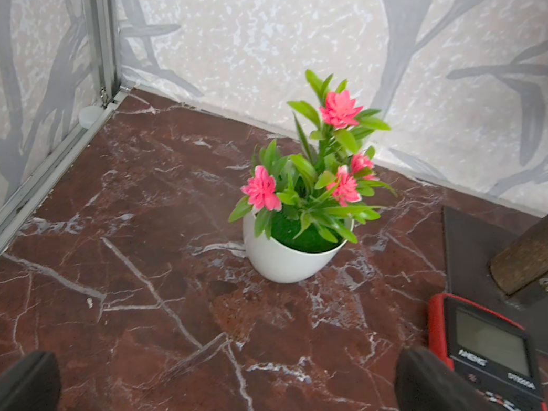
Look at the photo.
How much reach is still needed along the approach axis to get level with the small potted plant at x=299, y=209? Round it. 6 inches
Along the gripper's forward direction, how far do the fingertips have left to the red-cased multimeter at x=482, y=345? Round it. 6 inches
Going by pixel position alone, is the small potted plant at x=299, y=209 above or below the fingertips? above
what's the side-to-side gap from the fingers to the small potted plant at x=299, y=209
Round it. right 2 inches
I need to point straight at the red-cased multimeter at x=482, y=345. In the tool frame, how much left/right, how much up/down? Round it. right 9 inches, then down 7 inches
